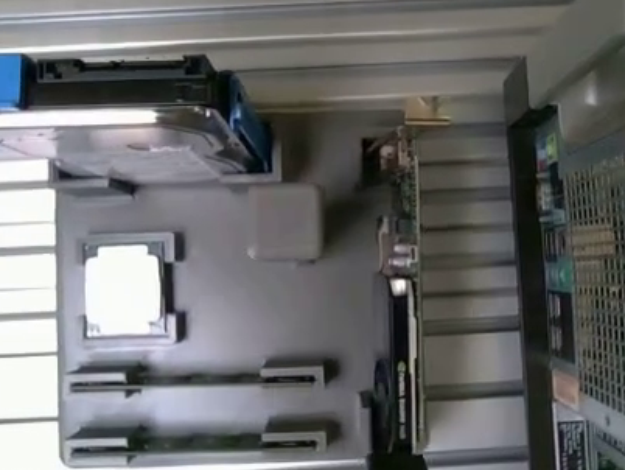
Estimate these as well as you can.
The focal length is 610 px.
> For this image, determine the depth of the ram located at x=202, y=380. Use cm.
36.2 cm
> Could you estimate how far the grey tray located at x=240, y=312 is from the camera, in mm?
366 mm
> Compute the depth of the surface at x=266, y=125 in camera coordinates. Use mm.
327 mm
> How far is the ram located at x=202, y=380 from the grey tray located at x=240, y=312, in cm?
4.5 cm
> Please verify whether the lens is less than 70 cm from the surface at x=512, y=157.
yes
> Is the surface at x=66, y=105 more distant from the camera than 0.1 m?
yes
